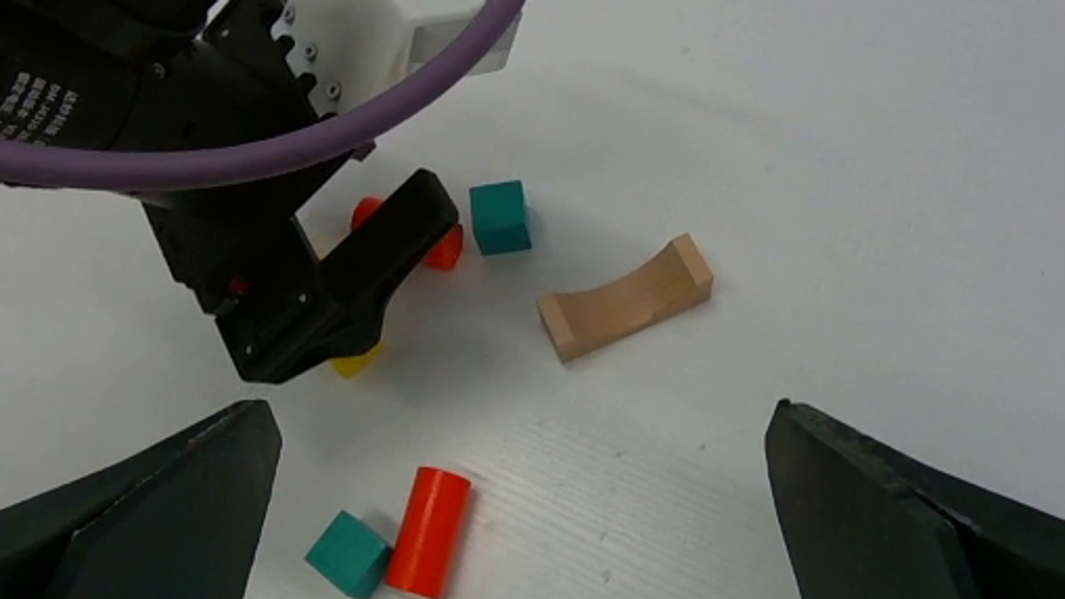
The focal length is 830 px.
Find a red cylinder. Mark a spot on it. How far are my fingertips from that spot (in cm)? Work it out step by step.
Where the fingertips would meet: pixel (516, 420), depth ≈ 14.9 cm
Red cylinder: pixel (436, 507), depth ≈ 33.4 cm
Ahead = object depth - fingertip depth = 33.4 - 14.9 = 18.5 cm
Right of the fingertips ≈ -3.2 cm
Down from the fingertips ≈ 6.1 cm
Total distance = √(ahead² + right² + down²) = √(18.5² + (-3.2)² + 6.1²) = 19.7 cm
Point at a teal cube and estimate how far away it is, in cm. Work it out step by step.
Position in the image: (348, 553)
Opposite edges: (324, 534), (381, 580)
Size in the image = √((381 - 324)² + (580 - 534)²) = 73 px
Actual size ≈ 3.0 cm
Depth = focal length · actual size / size in the image = 830 · 3.0 / 73 = 34.1 cm
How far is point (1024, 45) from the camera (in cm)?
40.8
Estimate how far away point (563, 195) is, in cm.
40.8
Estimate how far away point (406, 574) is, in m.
0.324
